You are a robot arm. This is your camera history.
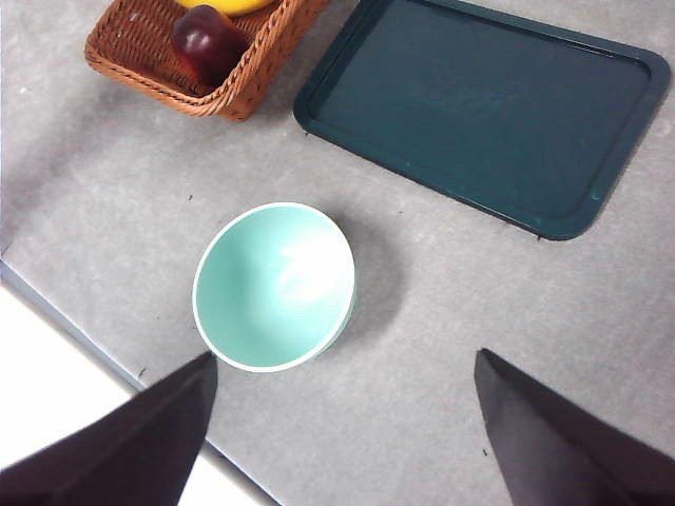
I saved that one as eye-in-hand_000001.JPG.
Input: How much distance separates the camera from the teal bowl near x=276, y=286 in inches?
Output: 15.2
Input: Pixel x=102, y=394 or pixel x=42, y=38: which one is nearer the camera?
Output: pixel x=102, y=394
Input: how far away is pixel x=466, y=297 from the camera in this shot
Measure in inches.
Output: 13.4
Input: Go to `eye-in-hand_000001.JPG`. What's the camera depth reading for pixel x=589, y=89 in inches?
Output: 14.2
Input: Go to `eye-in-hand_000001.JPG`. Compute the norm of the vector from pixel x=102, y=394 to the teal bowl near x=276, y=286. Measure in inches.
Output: 6.7
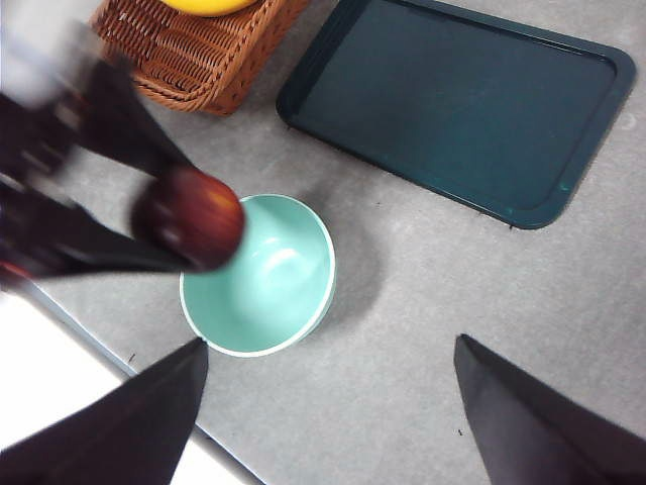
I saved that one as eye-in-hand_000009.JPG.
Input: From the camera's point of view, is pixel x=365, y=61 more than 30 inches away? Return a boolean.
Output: False
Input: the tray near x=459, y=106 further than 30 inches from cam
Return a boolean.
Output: False
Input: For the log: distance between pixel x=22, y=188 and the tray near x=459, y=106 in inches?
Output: 12.5
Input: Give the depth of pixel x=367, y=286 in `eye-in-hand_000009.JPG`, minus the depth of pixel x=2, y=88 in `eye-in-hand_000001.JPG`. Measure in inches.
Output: -8.5
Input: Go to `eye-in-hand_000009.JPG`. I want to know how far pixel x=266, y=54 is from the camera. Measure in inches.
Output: 17.6
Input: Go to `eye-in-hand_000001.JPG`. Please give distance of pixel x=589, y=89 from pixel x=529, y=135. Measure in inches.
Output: 2.2
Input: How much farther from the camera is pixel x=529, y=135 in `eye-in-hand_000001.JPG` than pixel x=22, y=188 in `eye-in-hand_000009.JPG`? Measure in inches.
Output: 7.3
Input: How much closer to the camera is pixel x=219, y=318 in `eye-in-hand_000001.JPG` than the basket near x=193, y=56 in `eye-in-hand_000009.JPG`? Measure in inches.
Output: 4.4
